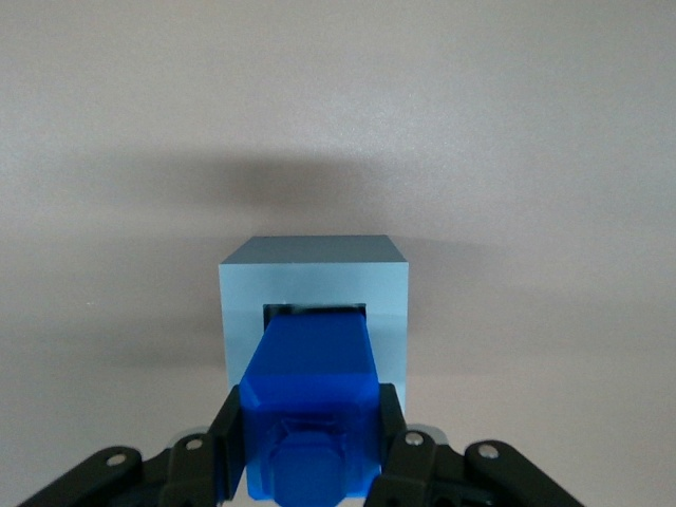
Q1. Tell me: the point at (305, 121) or the point at (645, 486), which is nearer the camera?
A1. Pretty sure it's the point at (305, 121).

Q2. How far is the point at (419, 40) from where the picture was taken? (Unit: centimetres)
A2. Around 25.1 centimetres.

Q3. How far does the point at (101, 86) lie from the point of view of this shot? (Unit: centimetres)
A3. Roughly 25.1 centimetres from the viewpoint.

Q4. Depth reading at the point at (30, 364)? (Unit: centimetres)
A4. I'd estimate 28.4 centimetres.

Q5. I want to know how far the point at (303, 116) is from the camera. (Unit: centimetres)
A5. 25.8 centimetres.

Q6. Along the viewing direction, how far away is the point at (626, 380)? (Unit: centimetres)
A6. The depth is 29.7 centimetres.

Q7. Compute the norm of the vector from the point at (645, 486) to the point at (626, 380). (Unit: centimetres)
A7. Estimated: 9.1 centimetres.

Q8. Kindly provide the distance between the point at (30, 364) and the point at (303, 116). (Unit: centimetres)
A8. My estimate is 25.8 centimetres.

